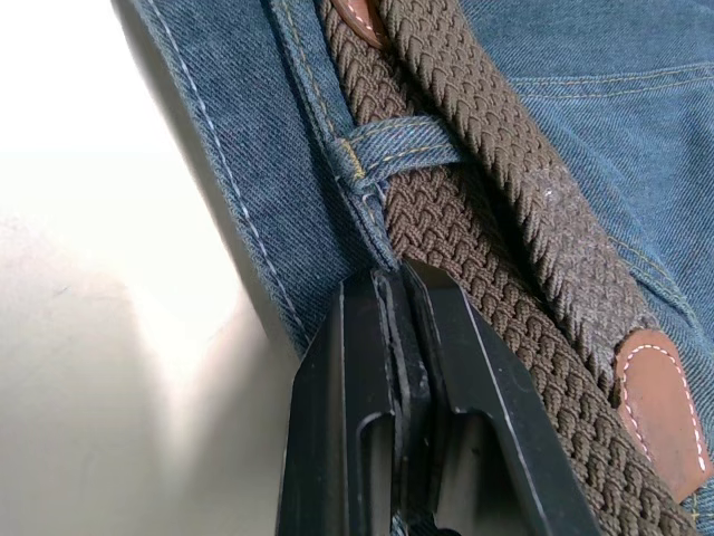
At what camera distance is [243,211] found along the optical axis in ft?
0.30

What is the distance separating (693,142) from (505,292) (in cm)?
12.4

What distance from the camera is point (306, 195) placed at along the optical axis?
9.4cm

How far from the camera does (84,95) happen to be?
9.0cm

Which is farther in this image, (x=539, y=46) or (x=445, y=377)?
(x=539, y=46)

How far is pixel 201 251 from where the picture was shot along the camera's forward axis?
94mm

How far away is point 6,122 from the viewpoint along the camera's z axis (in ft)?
0.28

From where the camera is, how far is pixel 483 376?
6.1 centimetres

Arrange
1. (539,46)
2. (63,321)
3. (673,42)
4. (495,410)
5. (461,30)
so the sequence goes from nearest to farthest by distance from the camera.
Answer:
(495,410) < (63,321) < (461,30) < (539,46) < (673,42)

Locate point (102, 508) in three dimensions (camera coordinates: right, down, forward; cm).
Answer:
(-4.7, 4.5, 7.8)

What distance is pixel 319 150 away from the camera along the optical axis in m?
0.10

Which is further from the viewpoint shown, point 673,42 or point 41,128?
point 673,42

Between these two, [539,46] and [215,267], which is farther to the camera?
[539,46]

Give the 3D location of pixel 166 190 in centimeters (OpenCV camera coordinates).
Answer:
(-4.1, -1.6, 9.3)

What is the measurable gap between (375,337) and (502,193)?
0.164ft

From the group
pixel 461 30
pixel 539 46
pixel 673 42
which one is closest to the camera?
pixel 461 30

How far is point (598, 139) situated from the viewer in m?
0.14

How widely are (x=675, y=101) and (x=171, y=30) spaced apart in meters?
0.17

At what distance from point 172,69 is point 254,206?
1.38 inches

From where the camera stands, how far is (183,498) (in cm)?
8.3

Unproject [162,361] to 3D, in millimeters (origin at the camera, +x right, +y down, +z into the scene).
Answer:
(-40, 19, 87)

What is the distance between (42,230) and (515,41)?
5.39 inches

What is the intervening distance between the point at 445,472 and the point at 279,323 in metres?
0.05
